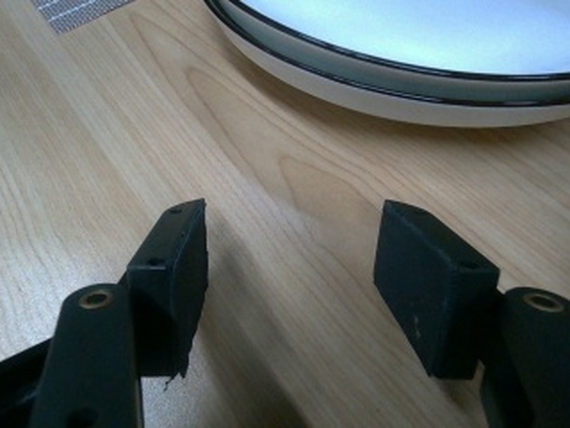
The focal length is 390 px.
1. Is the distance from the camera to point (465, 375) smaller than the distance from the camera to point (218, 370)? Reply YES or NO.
YES
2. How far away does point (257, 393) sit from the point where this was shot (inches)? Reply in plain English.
Depth: 3.7 in.
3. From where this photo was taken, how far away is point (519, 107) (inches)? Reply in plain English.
Estimated at 4.0 in.
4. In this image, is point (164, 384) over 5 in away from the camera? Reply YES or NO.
NO
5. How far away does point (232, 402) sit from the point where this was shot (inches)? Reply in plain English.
Close to 3.7 in.
